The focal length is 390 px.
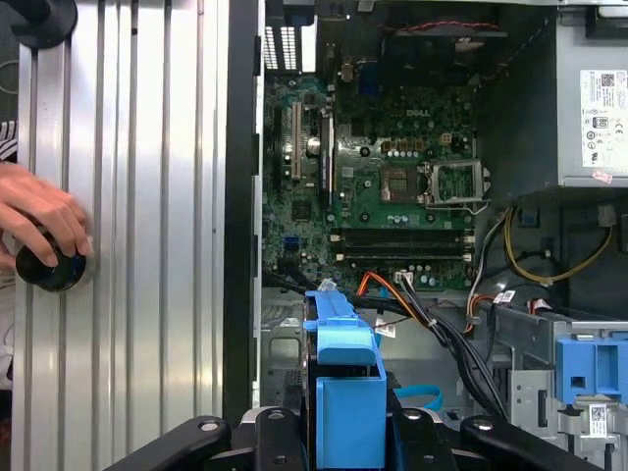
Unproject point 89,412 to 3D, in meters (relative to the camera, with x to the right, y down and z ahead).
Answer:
(-0.260, 0.202, 0.451)

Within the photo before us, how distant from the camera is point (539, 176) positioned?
12.99 inches

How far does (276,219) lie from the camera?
441 millimetres

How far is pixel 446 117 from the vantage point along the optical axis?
44.7 cm

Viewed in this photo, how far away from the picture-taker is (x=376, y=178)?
0.445 meters

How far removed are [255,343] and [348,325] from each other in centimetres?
17.0

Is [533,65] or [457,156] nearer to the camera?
[533,65]

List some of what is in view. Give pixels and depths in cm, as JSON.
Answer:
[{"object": "blue carrier", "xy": [345, 383], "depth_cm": 11.5}, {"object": "black knob", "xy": [50, 267], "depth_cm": 40.5}]

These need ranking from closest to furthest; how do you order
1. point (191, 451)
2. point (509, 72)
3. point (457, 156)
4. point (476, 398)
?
1. point (191, 451)
2. point (476, 398)
3. point (509, 72)
4. point (457, 156)

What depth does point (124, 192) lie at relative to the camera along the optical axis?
46.2cm

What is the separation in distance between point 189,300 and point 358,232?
0.698 feet

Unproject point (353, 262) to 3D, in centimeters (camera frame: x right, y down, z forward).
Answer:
(4.6, 2.5, 43.2)

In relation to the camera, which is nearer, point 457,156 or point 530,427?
point 530,427

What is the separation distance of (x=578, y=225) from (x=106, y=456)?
1.964ft

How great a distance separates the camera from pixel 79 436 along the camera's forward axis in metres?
0.451

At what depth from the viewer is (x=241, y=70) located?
0.943 feet

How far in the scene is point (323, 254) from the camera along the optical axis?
43.9 centimetres

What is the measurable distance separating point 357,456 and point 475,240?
1.269ft
